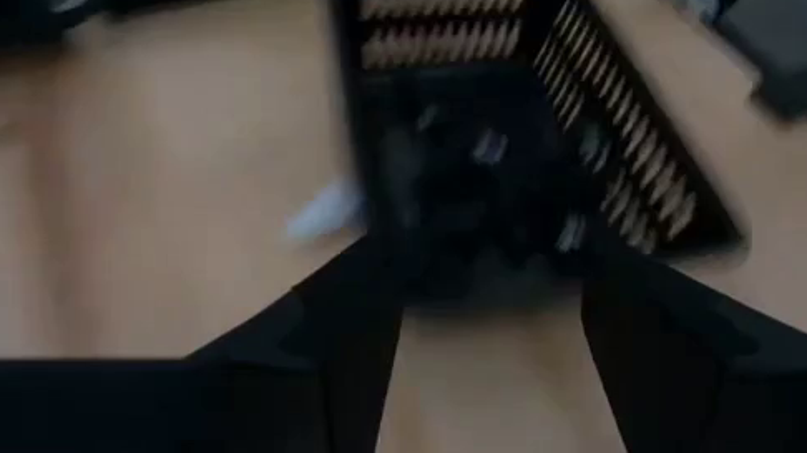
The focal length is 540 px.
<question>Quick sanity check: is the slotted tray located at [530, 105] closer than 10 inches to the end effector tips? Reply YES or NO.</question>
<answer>YES</answer>
